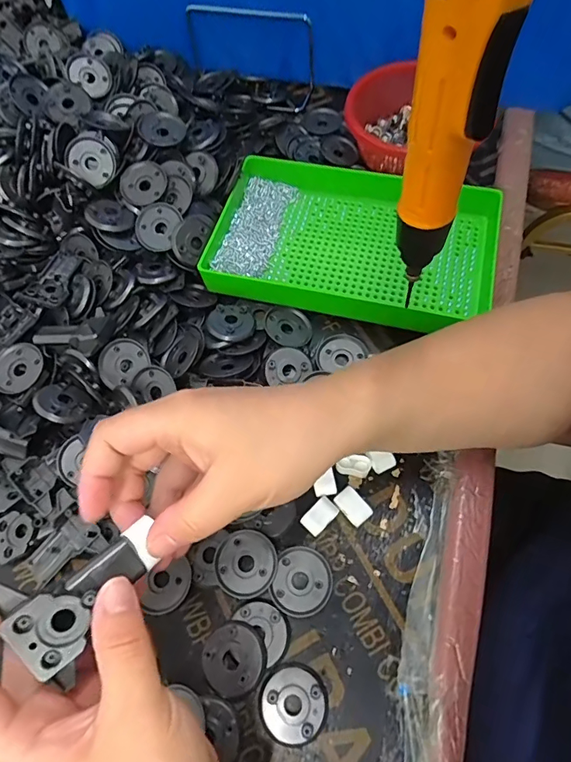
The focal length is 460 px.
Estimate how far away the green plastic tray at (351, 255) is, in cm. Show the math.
Edge pixels: (209, 238), (495, 276)
True size ≈ 26.6 cm
Size in the image = √((495 − 209)² + (276 − 238)²) = 289 px
Depth = focal length × true size ÷ size in the image = 460 × 26.6 ÷ 289 = 42.3 cm
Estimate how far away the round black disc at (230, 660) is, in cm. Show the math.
Edge pixels: (233, 620), (233, 700)
True size ≈ 5.1 cm
Size in the image = 700 − 620 = 80 px
Depth = focal length × true size ÷ size in the image = 460 × 5.1 ÷ 80 = 29.3 cm
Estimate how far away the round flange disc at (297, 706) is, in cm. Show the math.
Edge pixels: (293, 665), (293, 747)
True size ≈ 5.1 cm
Size in the image = 747 − 665 = 82 px
Depth = focal length × true size ÷ size in the image = 460 × 5.1 ÷ 82 = 28.6 cm
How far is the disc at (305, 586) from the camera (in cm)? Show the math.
Edge pixels: (301, 546), (301, 618)
True size ≈ 5.0 cm
Size in the image = 618 − 546 = 72 px
Depth = focal length × true size ÷ size in the image = 460 × 5.0 ÷ 72 = 31.9 cm
